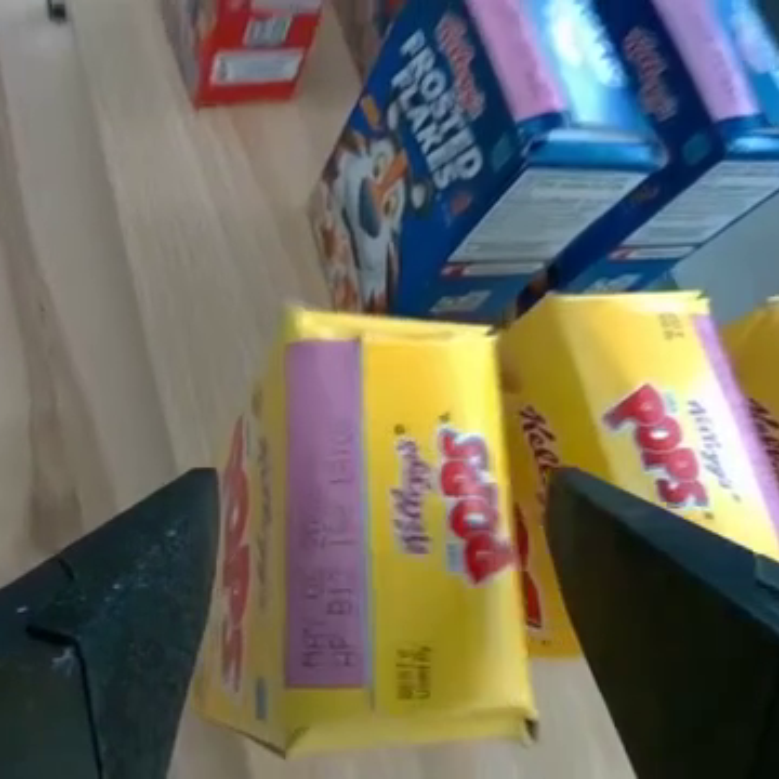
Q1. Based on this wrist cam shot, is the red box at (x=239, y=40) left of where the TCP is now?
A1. Yes.

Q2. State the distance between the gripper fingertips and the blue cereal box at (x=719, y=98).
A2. ~15.4 cm.

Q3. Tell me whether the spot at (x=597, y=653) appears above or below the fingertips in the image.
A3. Below.

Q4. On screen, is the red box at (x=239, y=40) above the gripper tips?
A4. Yes.

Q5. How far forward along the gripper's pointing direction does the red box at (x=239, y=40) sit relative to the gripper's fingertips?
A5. ~19.0 cm.

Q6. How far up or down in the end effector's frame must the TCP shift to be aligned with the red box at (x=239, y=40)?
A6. 8.4 cm up.

